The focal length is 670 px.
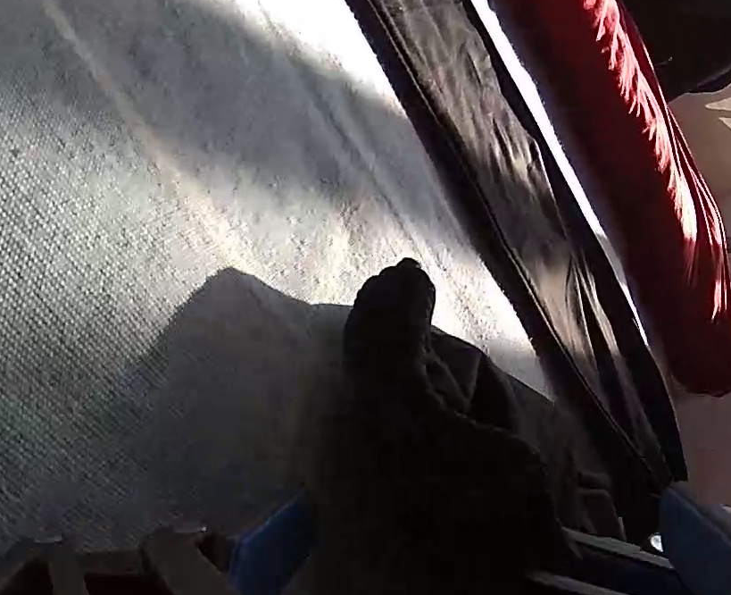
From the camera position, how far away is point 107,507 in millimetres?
125

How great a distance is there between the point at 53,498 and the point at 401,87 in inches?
10.49

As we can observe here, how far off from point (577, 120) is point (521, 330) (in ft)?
1.578

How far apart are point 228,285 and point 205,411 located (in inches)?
1.44

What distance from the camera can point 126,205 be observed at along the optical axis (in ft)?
0.498

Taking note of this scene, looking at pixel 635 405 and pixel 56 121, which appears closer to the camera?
pixel 56 121

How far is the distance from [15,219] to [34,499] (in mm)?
55

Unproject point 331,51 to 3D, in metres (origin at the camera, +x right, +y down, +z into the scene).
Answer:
(-0.017, -0.103, 0.269)

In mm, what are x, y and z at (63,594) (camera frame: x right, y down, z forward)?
(-44, 40, 80)

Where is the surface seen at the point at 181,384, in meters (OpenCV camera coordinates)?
(-0.044, 0.020, 0.153)

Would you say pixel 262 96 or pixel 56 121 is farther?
pixel 262 96

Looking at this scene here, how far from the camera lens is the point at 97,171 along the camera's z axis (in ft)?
0.479

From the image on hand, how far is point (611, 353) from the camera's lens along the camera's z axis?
0.565m

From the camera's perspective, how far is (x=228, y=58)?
20.3cm

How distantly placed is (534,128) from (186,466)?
1.565 feet

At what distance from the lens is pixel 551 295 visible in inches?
18.19

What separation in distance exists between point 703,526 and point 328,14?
0.821 feet

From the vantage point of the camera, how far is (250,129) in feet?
0.676

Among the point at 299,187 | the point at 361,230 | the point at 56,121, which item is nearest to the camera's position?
the point at 56,121

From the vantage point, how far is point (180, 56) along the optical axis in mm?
183

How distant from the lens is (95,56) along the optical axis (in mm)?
153

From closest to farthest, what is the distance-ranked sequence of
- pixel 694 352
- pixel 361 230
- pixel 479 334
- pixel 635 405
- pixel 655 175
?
pixel 361 230 → pixel 479 334 → pixel 635 405 → pixel 655 175 → pixel 694 352

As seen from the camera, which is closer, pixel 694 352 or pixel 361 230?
pixel 361 230
